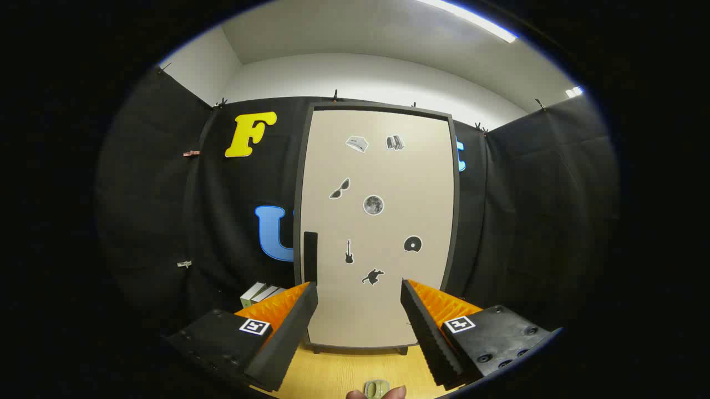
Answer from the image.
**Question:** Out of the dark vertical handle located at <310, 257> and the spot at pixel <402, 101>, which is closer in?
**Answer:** dark vertical handle located at <310, 257>

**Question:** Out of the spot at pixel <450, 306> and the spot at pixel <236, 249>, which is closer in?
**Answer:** spot at pixel <450, 306>

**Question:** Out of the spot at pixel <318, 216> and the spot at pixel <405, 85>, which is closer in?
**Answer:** spot at pixel <318, 216>

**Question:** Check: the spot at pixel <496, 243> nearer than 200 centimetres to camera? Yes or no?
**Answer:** Yes

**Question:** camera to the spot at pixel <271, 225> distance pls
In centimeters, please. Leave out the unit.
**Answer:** 83.4

